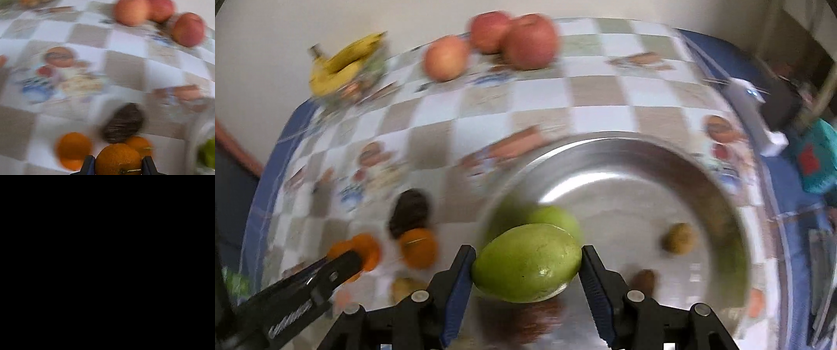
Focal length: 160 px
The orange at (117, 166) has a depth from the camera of 4 inches.
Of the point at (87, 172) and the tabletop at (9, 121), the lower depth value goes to the point at (87, 172).
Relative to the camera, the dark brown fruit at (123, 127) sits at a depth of 7 inches.
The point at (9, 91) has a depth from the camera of 8 inches.
